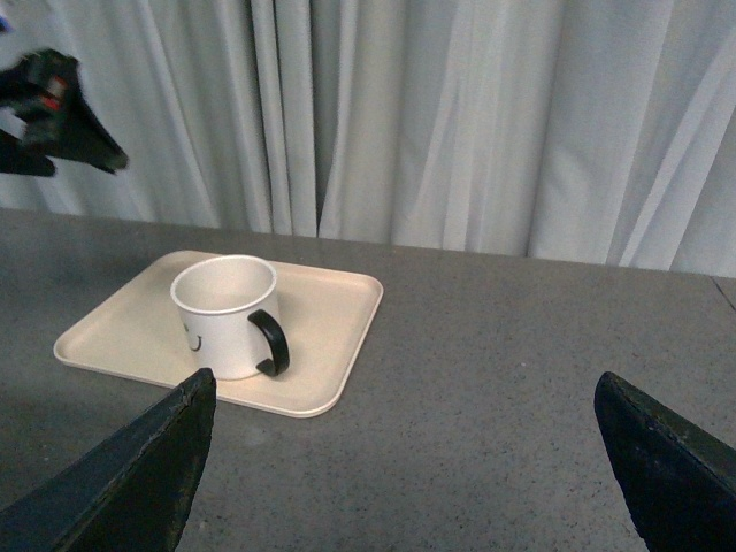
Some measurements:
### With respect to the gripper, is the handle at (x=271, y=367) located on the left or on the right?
Left

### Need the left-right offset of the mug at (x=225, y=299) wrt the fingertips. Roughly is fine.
0.16 metres left

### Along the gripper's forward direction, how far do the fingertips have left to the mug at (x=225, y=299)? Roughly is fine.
Around 0.33 metres

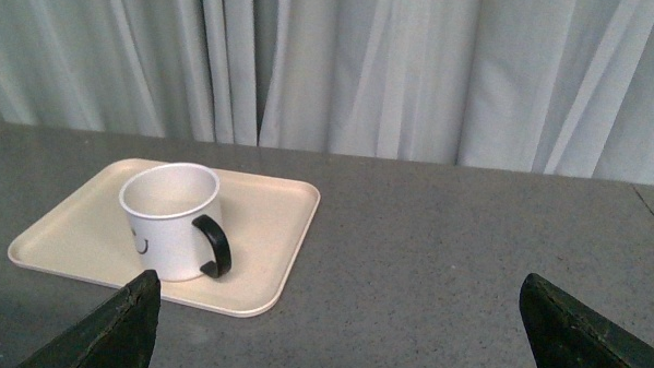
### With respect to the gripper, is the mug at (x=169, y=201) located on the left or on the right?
Left

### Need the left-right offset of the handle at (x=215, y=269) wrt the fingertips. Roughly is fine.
0.10 metres left

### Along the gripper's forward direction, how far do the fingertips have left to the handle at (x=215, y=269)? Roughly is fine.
Around 0.26 metres

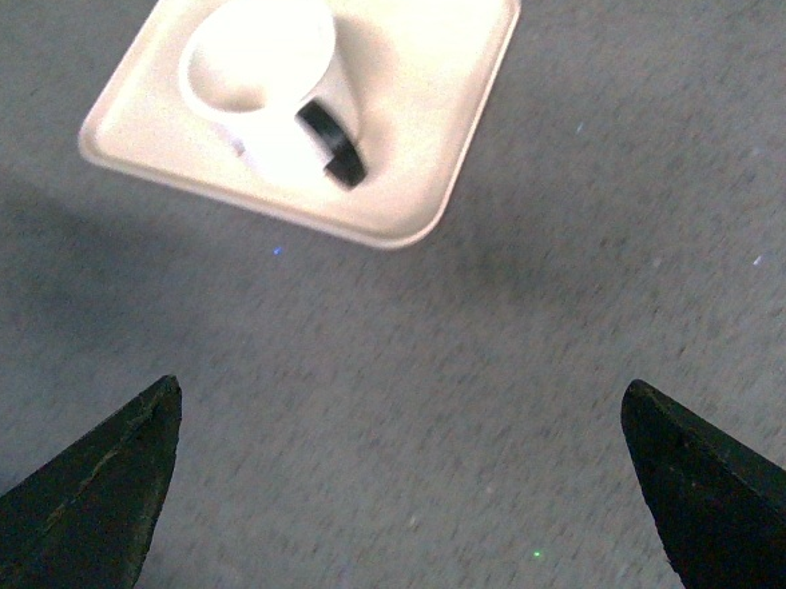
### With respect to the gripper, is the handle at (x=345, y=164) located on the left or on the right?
Left

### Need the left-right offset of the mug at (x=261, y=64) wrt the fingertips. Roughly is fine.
0.08 metres left

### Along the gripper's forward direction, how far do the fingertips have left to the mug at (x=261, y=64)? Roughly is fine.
Around 0.32 metres

